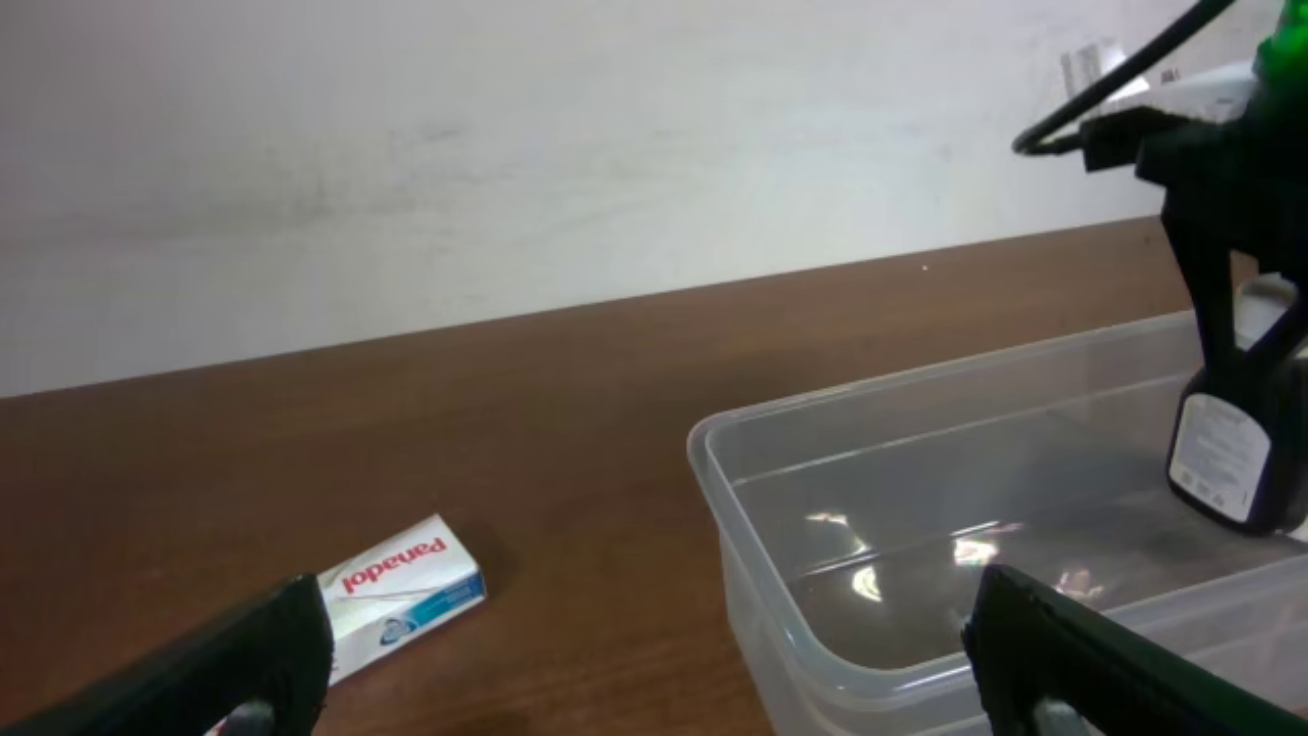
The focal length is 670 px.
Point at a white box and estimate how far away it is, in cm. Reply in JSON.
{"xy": [411, 583], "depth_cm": 29.9}
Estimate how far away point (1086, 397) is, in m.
0.306
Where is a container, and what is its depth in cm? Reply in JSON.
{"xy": [888, 481], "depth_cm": 29.9}
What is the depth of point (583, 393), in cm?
48.4
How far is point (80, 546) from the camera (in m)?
0.386
